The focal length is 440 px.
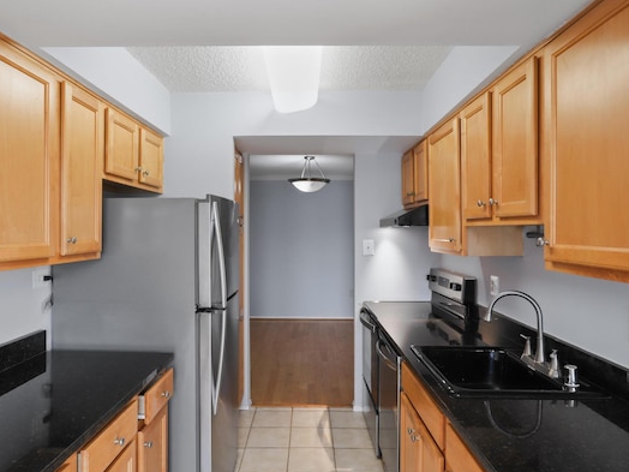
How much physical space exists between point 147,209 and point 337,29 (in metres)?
1.27

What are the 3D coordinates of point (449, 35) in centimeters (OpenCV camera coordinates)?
(48, -71, 156)

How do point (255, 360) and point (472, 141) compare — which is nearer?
point (472, 141)

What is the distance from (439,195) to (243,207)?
1.69 metres

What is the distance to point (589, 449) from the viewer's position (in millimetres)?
1169

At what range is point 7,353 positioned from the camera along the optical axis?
184cm

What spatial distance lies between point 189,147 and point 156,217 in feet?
3.26

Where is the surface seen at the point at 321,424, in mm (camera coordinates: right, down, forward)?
(48, 1450, 3369)

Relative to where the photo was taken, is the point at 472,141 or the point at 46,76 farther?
the point at 472,141

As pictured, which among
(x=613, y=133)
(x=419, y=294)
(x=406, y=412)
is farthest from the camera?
(x=419, y=294)

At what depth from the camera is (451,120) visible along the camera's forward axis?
98.1 inches

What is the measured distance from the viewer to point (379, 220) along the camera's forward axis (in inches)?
142

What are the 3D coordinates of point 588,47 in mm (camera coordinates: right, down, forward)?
(808, -556, 1320)

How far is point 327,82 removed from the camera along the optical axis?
2820 millimetres

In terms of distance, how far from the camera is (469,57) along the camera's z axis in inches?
84.1

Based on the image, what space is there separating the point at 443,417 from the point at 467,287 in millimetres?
1466

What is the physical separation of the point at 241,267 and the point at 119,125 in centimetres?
159

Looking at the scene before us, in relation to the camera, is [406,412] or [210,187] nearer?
[406,412]

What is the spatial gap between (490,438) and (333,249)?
5973mm

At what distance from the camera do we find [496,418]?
136 centimetres

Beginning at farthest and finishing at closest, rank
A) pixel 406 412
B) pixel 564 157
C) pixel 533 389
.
pixel 406 412 → pixel 533 389 → pixel 564 157

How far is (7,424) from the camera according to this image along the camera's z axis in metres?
1.31

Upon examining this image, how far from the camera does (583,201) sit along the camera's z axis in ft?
4.39
